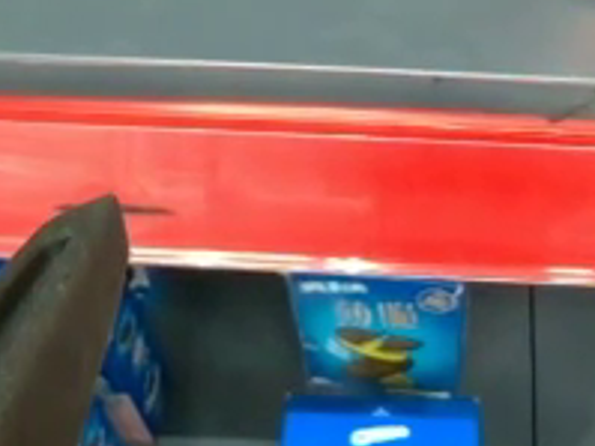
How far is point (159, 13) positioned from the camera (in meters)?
0.234

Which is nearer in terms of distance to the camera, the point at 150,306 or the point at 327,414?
the point at 327,414

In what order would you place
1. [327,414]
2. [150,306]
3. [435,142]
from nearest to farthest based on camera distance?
[435,142] < [327,414] < [150,306]

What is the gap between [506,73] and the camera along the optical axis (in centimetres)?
20.9

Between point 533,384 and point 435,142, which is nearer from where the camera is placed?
point 435,142

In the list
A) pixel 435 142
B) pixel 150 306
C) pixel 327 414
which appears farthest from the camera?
pixel 150 306

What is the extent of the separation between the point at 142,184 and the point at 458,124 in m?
0.074

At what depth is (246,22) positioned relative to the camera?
22.9 centimetres

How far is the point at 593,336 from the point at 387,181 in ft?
1.464

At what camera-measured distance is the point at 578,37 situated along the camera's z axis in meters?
0.216

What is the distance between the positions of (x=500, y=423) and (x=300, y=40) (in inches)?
17.02

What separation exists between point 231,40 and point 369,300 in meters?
0.334

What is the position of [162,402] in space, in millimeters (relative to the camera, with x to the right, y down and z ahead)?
(-82, 114, 629)

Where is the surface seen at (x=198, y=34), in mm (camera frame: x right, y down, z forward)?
(-21, -43, 228)

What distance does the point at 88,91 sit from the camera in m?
0.229

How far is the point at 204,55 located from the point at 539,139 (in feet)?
0.251

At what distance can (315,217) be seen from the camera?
0.753 feet

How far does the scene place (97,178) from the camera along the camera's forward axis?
0.234 metres

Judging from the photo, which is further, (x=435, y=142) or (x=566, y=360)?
(x=566, y=360)

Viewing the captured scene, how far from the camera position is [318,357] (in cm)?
58.6

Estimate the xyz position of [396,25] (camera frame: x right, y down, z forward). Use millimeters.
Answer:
(23, -45, 223)

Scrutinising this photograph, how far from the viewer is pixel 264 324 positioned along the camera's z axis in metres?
0.653

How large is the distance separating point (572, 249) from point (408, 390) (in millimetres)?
384
